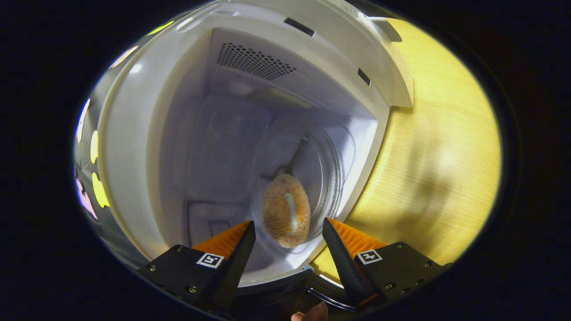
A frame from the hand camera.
For this image, determine the depth of pixel column 237, row 232. (in centimetres) Reply in plain English.
Answer:
The camera is 11.3 cm from pixel column 237, row 232.
State how much farther from the camera pixel column 388, row 184 is than pixel column 201, row 254. (in centimetres) Reply in plain English.
Answer:
I'd say 8.3 cm.
between pixel column 356, row 218 and pixel column 326, row 236 which is further from camera
Reply in plain English.
Answer:
That would be pixel column 356, row 218.
Work out how far pixel column 325, row 231 is from the camera's viewpoint. (in centimetres) Reply in plain English.
Answer:
I'd say 13.1 cm.
What is the depth value of pixel column 374, row 247 (centimetres)? Reply in plain English.
Answer:
That's 7.6 cm.
